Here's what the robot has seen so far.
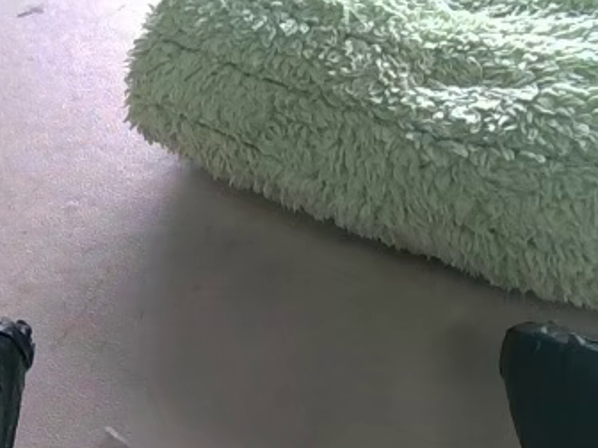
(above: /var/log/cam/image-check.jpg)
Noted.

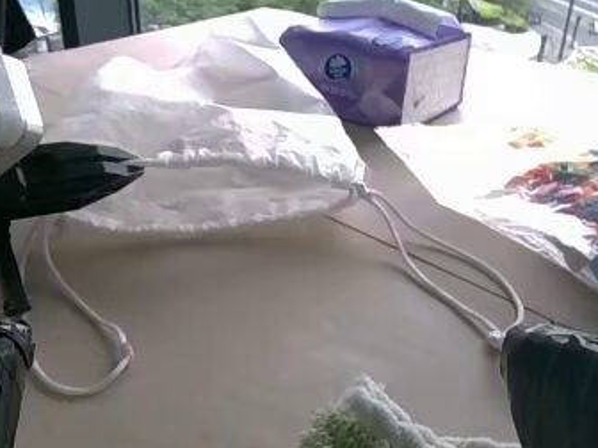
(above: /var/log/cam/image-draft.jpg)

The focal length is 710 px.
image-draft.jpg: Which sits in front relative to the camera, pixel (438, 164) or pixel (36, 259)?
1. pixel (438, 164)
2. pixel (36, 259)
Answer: 2. pixel (36, 259)
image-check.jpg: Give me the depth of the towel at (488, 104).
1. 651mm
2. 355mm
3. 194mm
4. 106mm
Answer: 4. 106mm
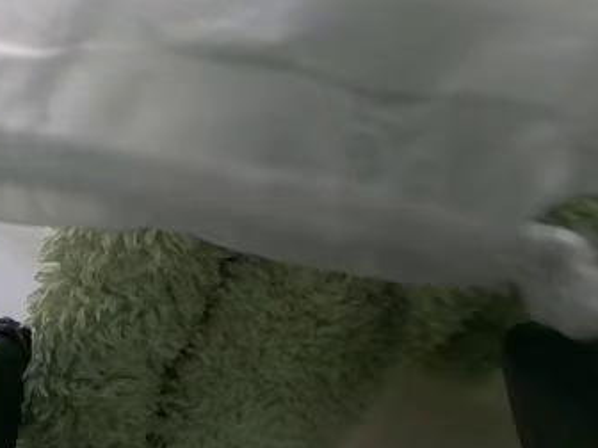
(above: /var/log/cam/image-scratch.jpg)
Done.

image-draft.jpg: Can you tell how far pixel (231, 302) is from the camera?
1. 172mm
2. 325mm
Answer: 2. 325mm
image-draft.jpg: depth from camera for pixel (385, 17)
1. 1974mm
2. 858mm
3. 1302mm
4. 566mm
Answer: 4. 566mm
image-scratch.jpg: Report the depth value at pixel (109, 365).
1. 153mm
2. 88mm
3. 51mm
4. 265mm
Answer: 2. 88mm
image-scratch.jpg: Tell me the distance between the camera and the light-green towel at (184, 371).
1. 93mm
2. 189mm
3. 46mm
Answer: 1. 93mm
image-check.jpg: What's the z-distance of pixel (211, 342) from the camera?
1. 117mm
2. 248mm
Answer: 1. 117mm
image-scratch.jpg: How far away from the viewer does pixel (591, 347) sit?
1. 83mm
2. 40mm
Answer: 1. 83mm
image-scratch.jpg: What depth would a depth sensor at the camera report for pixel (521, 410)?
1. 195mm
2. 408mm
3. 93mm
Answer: 3. 93mm
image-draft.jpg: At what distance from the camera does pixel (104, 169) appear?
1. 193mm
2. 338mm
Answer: 2. 338mm
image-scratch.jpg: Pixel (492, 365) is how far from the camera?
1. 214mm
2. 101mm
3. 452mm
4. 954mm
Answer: 2. 101mm
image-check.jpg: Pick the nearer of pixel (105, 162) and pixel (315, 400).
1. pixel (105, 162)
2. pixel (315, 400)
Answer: 2. pixel (315, 400)
